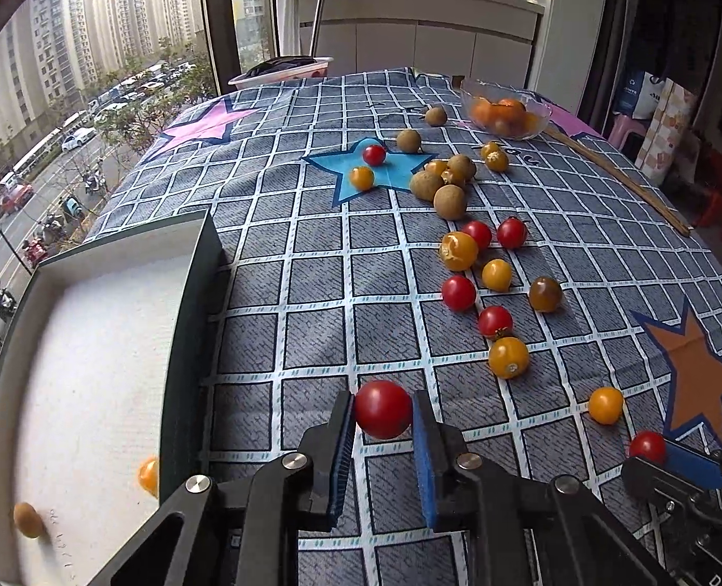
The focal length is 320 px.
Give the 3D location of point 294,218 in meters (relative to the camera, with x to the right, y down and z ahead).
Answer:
(-0.052, -0.058, 0.240)

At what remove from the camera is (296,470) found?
0.07 meters

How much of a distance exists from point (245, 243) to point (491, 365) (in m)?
0.18

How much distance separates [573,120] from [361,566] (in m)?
0.67

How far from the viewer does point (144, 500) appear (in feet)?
0.36

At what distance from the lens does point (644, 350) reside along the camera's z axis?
154mm

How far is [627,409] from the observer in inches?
5.12

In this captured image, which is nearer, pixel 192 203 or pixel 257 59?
pixel 192 203

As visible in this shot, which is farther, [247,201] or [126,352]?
[247,201]

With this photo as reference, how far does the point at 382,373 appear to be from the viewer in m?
0.16

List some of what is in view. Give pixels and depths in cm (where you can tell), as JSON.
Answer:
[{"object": "yellow tomato", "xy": [149, 477], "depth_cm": 10.4}, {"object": "dark-walled box", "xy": [193, 326], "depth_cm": 15.9}, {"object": "brown longan", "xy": [28, 519]}, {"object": "checked tablecloth", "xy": [318, 295], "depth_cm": 19.2}]

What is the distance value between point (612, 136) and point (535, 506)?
193.8cm

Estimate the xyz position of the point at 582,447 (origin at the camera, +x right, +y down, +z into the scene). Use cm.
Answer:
(11.4, 7.9, 12.3)

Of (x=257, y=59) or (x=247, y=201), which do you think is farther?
(x=257, y=59)

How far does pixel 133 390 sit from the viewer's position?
0.490 ft

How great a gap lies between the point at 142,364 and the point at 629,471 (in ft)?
0.92

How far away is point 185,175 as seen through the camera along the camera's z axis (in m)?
0.30

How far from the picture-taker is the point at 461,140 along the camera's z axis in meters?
0.33
